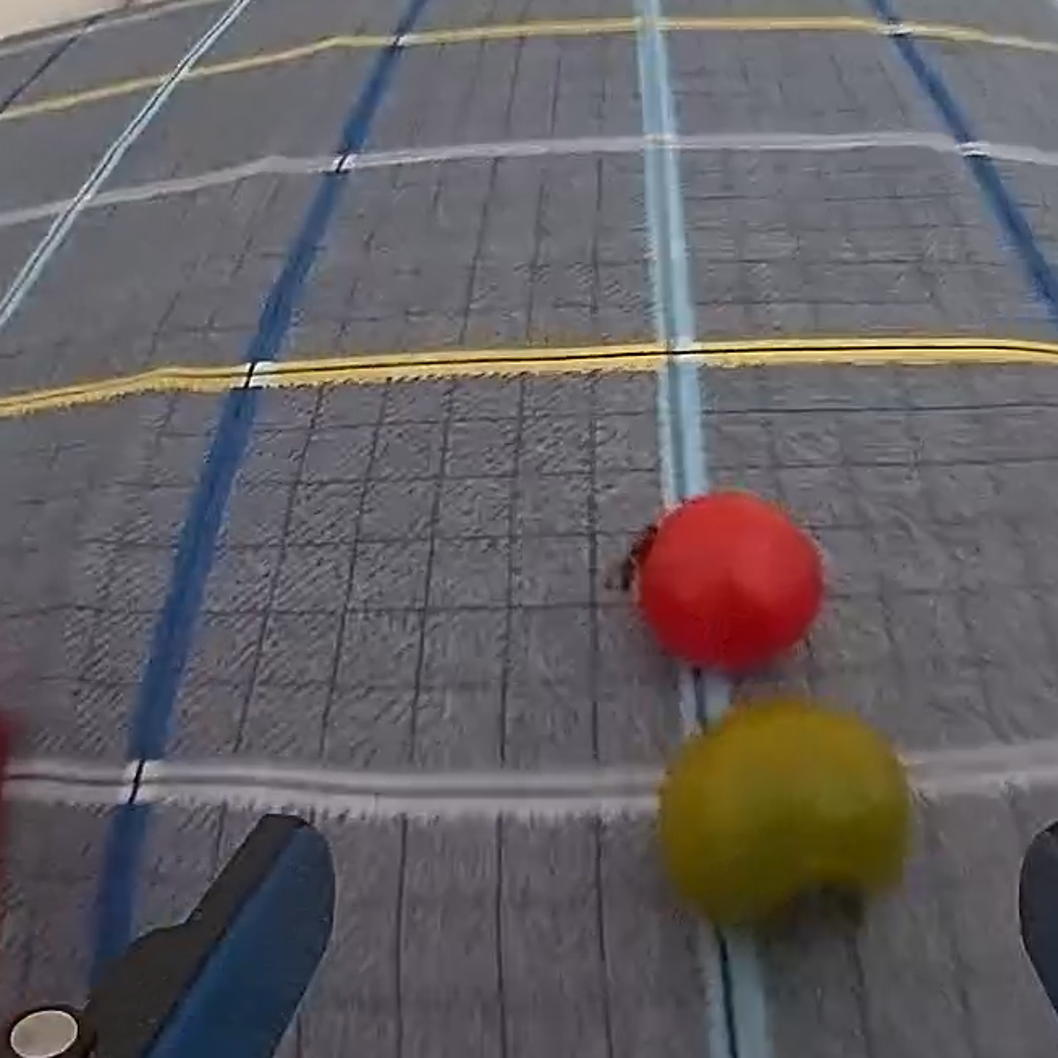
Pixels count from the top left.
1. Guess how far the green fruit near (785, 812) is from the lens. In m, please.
0.129 meters.
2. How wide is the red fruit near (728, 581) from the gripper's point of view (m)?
0.032 meters.
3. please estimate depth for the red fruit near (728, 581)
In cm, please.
16.2 centimeters.
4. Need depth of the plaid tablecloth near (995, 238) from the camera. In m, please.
0.270 meters.
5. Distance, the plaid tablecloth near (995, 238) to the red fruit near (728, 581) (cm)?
16.8 centimeters.
